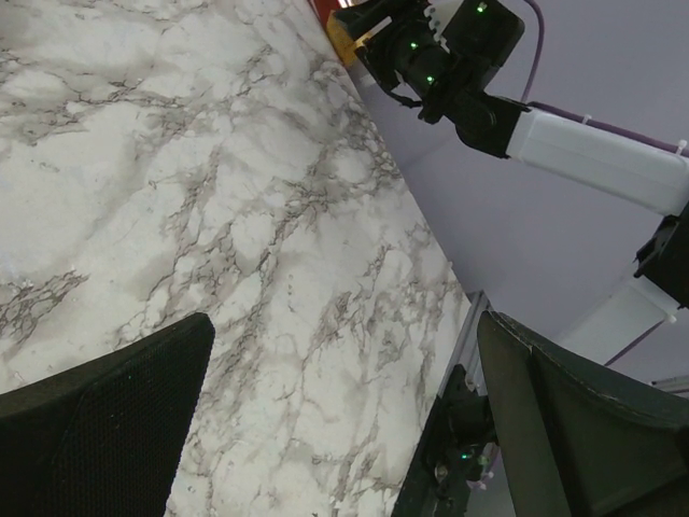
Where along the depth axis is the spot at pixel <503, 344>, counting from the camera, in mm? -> 124
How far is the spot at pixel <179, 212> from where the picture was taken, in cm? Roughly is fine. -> 42
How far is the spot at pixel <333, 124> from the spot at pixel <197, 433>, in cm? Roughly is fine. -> 46
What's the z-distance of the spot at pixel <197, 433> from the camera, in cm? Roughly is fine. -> 36
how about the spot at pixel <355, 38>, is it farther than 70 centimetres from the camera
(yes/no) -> No.
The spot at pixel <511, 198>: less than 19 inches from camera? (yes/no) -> No.
